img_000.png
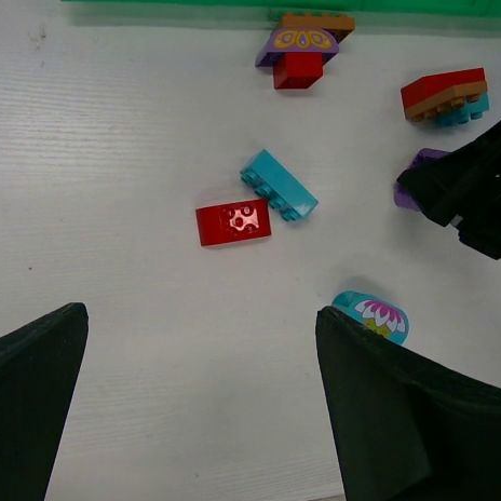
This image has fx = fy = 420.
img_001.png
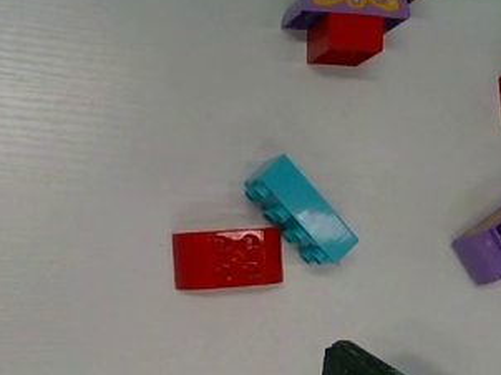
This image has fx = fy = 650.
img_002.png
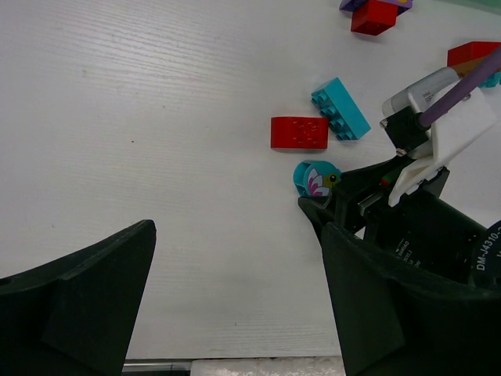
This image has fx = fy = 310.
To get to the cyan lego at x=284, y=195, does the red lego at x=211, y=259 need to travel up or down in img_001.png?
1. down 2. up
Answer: 2
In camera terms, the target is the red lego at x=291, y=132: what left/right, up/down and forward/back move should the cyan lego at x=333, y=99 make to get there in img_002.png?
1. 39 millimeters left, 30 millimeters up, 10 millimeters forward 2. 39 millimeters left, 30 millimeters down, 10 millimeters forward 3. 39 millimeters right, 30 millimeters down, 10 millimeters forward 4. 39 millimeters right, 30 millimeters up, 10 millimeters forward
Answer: 2
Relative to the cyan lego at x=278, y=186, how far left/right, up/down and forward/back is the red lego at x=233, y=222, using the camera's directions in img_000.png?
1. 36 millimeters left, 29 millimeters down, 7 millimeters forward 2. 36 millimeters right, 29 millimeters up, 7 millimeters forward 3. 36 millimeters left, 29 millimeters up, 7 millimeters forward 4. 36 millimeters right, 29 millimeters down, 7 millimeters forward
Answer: 1
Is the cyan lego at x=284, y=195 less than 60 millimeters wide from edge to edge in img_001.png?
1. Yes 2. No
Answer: 1
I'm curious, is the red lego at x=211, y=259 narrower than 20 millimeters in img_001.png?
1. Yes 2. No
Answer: 2
